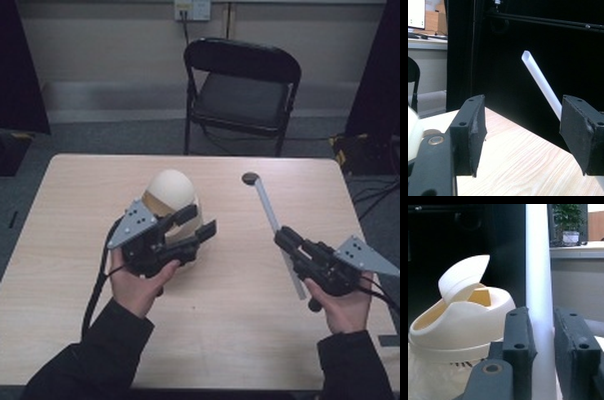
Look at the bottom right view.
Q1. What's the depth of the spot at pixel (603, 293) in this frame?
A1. 64.8 in

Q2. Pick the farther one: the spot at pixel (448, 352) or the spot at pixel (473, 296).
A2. the spot at pixel (473, 296)

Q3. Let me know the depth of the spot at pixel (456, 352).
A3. 10.2 in

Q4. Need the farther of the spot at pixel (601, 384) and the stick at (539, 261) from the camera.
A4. the stick at (539, 261)

